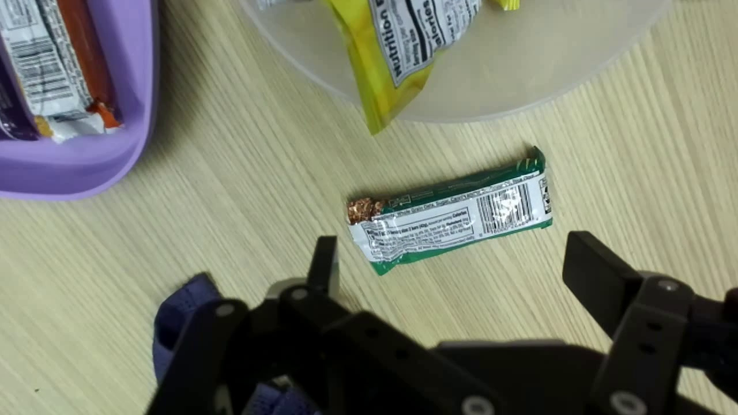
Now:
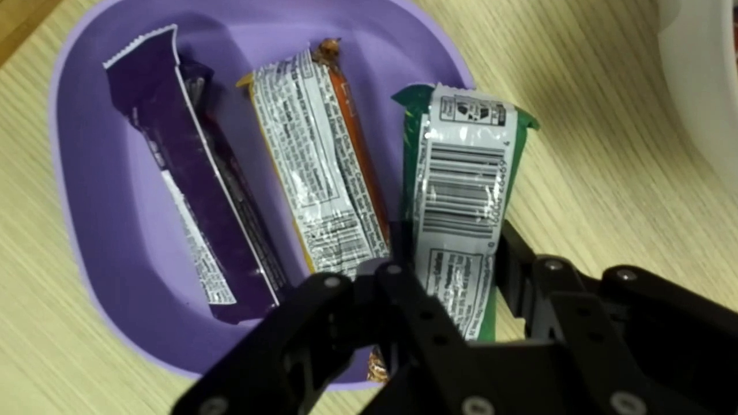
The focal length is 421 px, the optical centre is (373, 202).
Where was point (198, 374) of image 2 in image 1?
out of view
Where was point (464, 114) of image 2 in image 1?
out of view
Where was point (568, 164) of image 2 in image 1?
[252, 38]
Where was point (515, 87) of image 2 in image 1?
out of view
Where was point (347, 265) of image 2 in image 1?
[49, 86]
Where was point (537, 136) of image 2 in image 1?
[227, 12]
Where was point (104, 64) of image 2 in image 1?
out of view
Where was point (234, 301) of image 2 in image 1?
out of view
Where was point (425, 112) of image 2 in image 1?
out of view
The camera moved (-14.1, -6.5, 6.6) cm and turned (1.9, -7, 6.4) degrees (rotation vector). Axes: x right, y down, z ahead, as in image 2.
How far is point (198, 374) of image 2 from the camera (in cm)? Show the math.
Same point in image 1: out of view, so can't triangulate
Depth by eye ≈ 20.8 cm
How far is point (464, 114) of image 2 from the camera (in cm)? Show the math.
Same point in image 1: out of view, so can't triangulate
Depth by eye ≈ 14.0 cm
